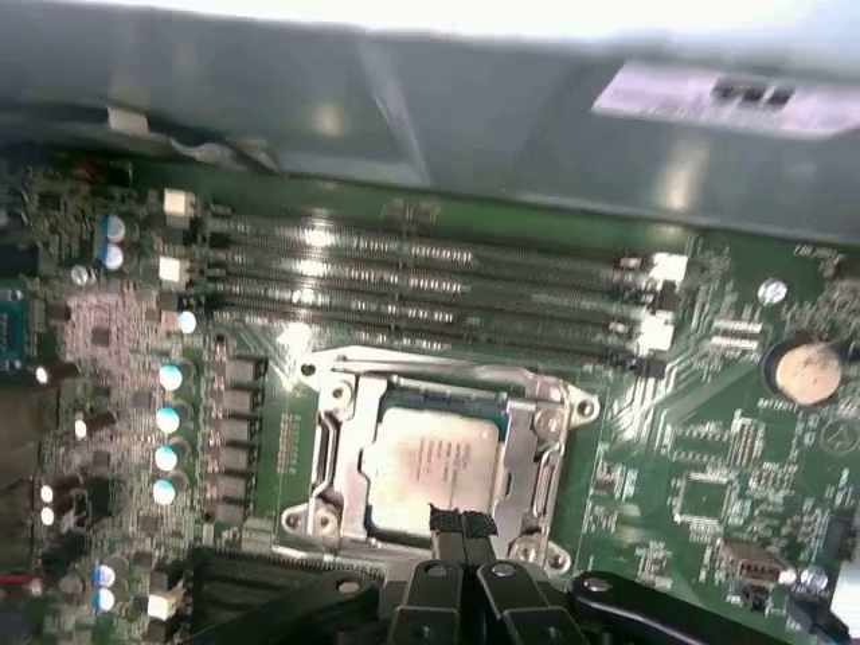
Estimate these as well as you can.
<question>How wide should I open the fingers to get around the coin battery?
A: 0.021 m
B: 0.031 m</question>
<answer>A: 0.021 m</answer>
<question>Report the point-to-point distance between the cpu at (427, 464) and the coin battery at (804, 370).
A: 0.125 m
B: 0.077 m</question>
<answer>A: 0.125 m</answer>
